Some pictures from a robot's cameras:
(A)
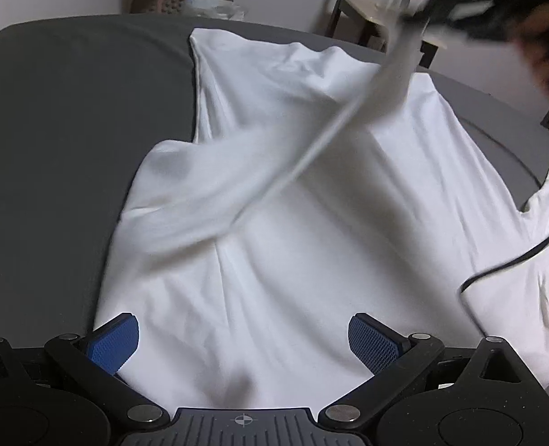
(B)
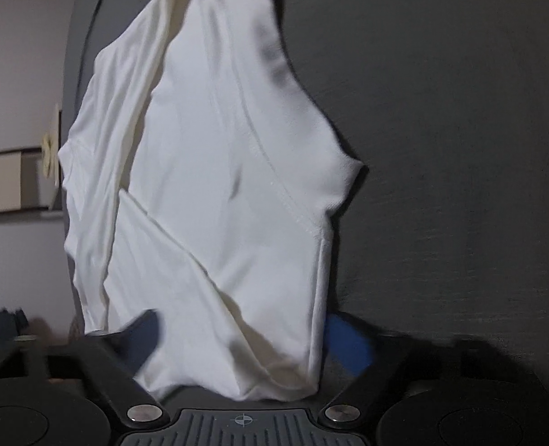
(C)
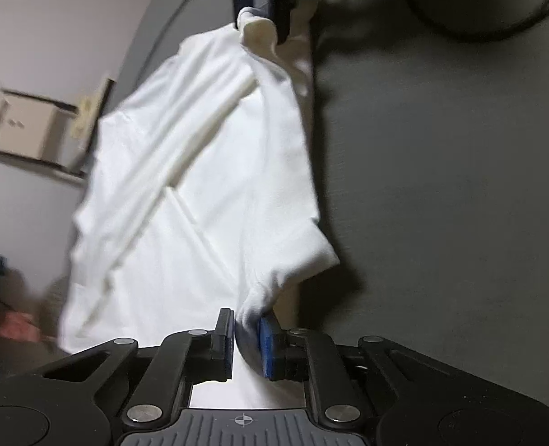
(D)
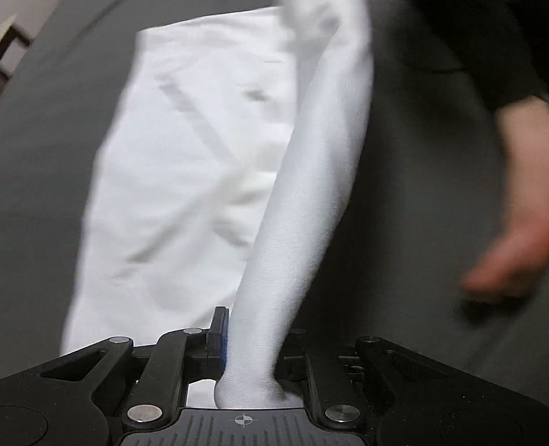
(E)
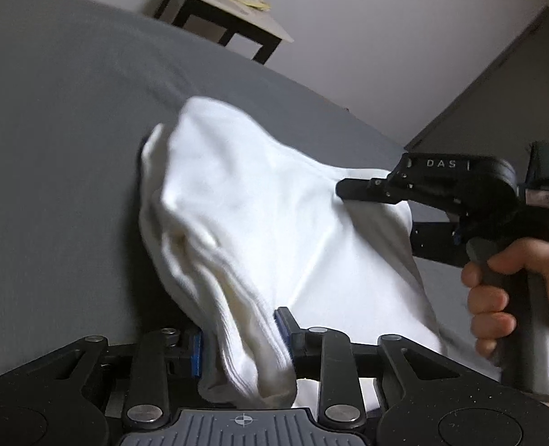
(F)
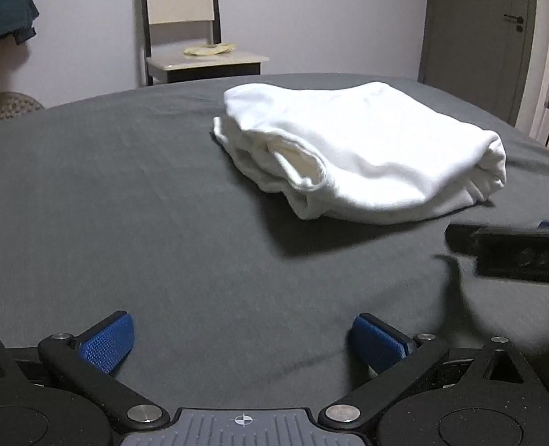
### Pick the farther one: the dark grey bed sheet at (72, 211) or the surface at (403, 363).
That would be the dark grey bed sheet at (72, 211).

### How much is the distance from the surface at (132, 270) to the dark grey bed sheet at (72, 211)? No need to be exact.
Best guess: 8 cm.

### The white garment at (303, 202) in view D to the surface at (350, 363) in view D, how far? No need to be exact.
Best guess: 5 cm.

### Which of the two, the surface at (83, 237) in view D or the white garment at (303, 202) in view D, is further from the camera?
The surface at (83, 237) in view D is the more distant one.

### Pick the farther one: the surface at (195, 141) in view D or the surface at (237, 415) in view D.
The surface at (195, 141) in view D is the more distant one.

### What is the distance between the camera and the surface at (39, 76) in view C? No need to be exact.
Depth: 142 cm.

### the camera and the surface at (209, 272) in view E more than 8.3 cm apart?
Yes

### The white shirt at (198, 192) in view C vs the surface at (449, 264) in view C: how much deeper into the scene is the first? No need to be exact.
Close to 15 cm.

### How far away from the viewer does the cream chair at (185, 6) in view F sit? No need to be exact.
Estimated at 133 cm.

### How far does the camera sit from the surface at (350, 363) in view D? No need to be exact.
The depth is 9 cm.

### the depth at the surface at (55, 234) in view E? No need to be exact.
It's 14 cm away.

